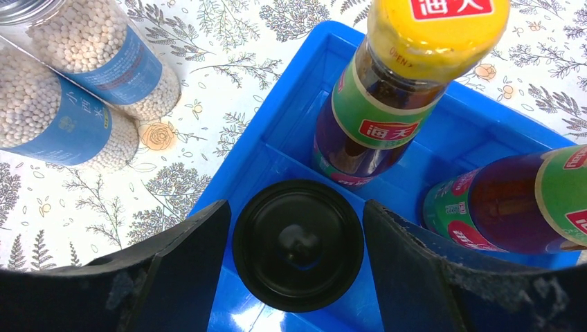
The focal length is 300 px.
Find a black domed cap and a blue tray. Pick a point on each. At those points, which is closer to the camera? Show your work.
Black domed cap: at (298, 231), depth: about 10.3 cm
Blue tray: at (486, 133), depth: about 19.5 cm
Depths: 10.3 < 19.5
Closer to the camera: black domed cap
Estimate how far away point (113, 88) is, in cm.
21.1
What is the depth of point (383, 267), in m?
0.11
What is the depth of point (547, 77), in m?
0.27
